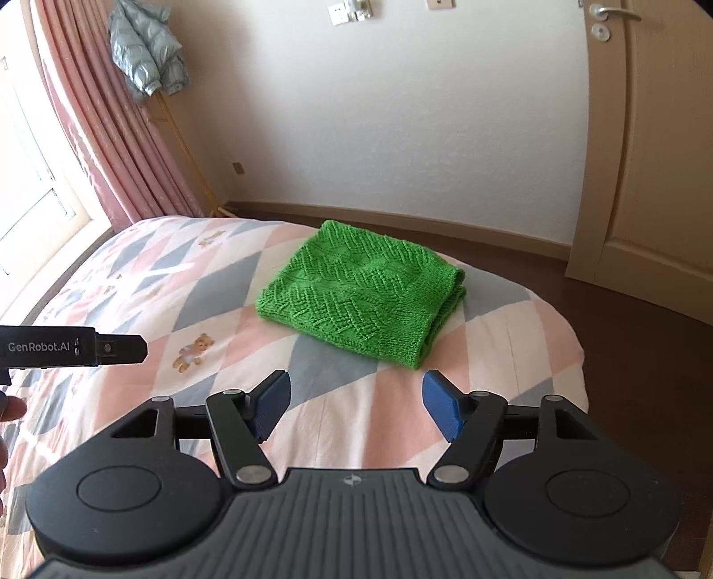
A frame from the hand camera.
Q: Tell me the distance from the viewpoint to the spot at pixel x=218, y=389. (Unit: inches)
A: 17.7
Q: How do the garment located at x=359, y=295 and the spot at pixel x=306, y=262 compare, which is closer to the camera?
A: garment located at x=359, y=295
Q: does the spot at pixel x=567, y=377 sit closer to the lens than the spot at pixel x=601, y=132 does
A: yes
